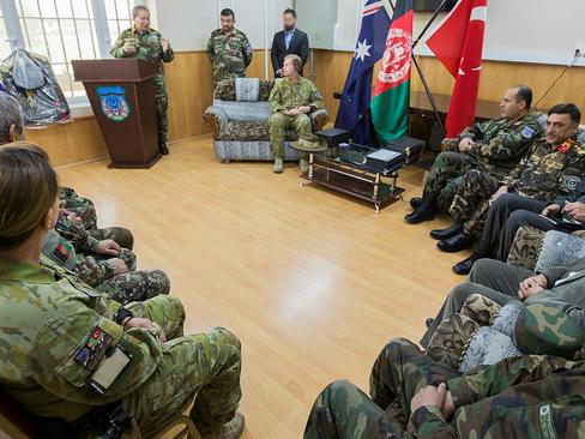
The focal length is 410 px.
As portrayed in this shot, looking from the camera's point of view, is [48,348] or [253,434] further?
[253,434]

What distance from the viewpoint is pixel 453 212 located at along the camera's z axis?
2.95 metres

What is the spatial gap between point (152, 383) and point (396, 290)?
1638 mm

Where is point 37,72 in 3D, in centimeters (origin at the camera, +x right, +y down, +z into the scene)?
(-231, -134, 375)

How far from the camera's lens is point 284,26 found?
5364 millimetres

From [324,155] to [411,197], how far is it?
2.96 ft

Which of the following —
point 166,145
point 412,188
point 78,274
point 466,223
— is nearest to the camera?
point 78,274

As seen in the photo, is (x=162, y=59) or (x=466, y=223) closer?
(x=466, y=223)

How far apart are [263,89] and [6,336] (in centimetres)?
433

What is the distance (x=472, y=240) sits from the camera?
2860 mm

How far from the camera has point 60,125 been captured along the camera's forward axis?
417cm

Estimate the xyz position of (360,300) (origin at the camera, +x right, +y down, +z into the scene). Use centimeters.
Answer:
(39, 47, 234)

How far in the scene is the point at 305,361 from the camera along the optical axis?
1.91 metres

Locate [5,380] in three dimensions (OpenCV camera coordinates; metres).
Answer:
(-0.61, 0.35, 0.89)

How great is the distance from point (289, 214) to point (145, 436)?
7.68 feet

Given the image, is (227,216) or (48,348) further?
(227,216)

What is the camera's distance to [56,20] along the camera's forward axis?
405cm

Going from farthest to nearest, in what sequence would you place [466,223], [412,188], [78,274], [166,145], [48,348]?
[166,145] > [412,188] > [466,223] > [78,274] > [48,348]

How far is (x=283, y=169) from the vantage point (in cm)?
437

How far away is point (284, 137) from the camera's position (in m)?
4.32

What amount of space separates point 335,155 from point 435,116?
111 centimetres

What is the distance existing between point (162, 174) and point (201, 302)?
2.23m

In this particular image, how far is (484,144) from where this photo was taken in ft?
9.94
